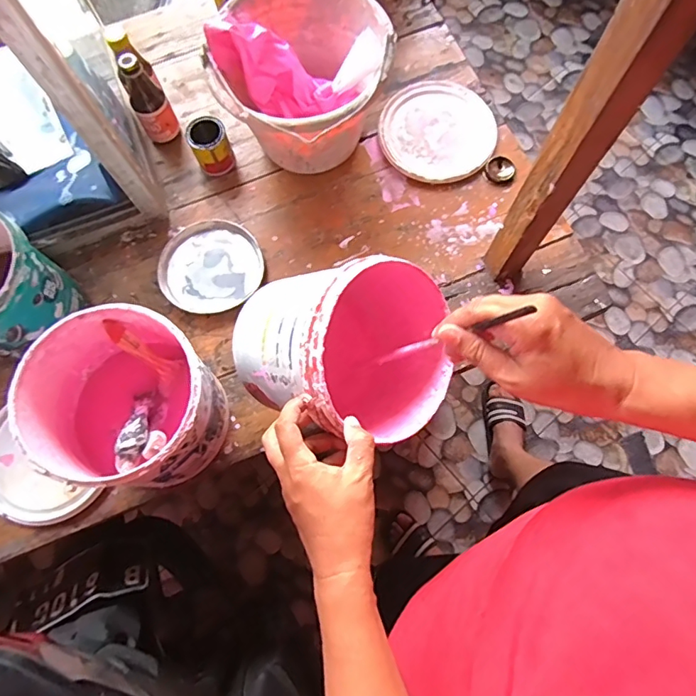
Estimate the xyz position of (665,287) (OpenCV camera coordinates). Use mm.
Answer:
(962, -182, 1479)

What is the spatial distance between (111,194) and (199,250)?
0.449 feet

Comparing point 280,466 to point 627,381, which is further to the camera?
point 280,466

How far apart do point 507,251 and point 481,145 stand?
235 millimetres

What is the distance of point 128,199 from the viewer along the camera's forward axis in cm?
68.3

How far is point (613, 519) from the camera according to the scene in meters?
0.343

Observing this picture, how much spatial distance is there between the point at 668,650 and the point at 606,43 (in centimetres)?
39.2

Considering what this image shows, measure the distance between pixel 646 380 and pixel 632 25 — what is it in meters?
0.243

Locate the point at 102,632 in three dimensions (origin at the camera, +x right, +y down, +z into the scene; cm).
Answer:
(-33.1, 38.4, 66.0)

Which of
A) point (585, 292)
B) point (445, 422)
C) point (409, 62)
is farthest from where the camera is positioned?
point (445, 422)

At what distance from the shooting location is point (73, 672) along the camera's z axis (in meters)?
0.537

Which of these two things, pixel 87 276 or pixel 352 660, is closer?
pixel 352 660

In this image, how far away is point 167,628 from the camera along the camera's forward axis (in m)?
0.928

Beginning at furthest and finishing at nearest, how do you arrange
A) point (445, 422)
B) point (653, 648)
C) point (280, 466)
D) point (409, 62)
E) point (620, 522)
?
point (445, 422), point (409, 62), point (280, 466), point (620, 522), point (653, 648)

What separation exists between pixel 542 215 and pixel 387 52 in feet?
0.997

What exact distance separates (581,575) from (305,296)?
33.3 cm

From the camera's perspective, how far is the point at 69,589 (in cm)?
71.9

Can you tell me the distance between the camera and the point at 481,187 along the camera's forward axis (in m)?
0.752

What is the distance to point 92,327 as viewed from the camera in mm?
526

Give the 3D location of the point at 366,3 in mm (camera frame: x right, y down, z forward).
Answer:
(25, -466, 661)

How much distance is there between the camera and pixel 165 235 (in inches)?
29.38

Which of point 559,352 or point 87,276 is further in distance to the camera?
point 87,276

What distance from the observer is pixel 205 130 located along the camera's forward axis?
729 millimetres
